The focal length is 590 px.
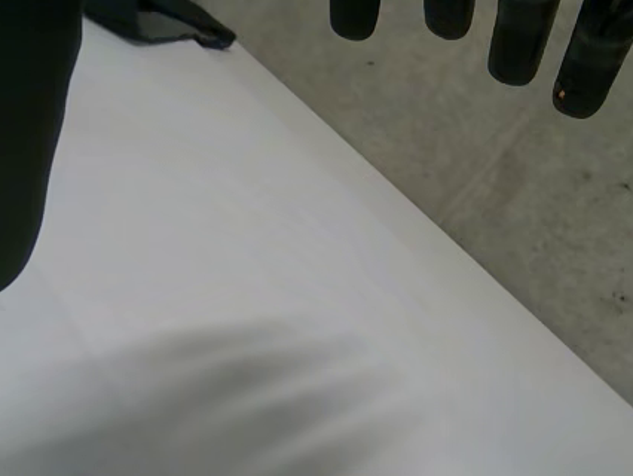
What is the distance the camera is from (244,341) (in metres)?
0.271

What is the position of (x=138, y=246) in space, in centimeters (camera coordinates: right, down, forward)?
(-8.5, 0.4, 28.3)

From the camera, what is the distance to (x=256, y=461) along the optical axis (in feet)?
0.705

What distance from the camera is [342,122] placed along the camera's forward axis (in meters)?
0.795

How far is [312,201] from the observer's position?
0.487 m

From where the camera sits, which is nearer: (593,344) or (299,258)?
(299,258)

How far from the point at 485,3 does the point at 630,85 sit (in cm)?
19.4

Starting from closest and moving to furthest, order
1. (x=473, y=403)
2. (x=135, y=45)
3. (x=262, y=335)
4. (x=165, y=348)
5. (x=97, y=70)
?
1. (x=165, y=348)
2. (x=262, y=335)
3. (x=473, y=403)
4. (x=97, y=70)
5. (x=135, y=45)

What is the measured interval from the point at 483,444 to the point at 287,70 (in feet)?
2.124

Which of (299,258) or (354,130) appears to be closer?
(299,258)

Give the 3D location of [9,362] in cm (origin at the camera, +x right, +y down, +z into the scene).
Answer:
(-9.7, 3.9, 18.7)

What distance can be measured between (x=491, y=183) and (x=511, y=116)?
80 millimetres

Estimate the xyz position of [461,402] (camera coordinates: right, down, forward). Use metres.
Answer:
(0.088, 0.100, 0.352)

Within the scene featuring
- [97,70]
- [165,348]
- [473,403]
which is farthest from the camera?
[97,70]

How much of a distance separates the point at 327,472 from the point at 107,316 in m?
0.107

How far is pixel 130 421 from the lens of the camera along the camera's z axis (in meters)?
0.196

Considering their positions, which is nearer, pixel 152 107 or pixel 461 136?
pixel 152 107

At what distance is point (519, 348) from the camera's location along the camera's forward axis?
511 millimetres

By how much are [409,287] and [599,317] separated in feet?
0.913

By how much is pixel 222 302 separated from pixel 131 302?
0.050 metres

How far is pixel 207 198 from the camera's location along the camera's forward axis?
37.0 cm

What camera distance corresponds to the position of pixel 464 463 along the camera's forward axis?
298mm

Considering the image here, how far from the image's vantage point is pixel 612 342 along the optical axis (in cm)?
60.5
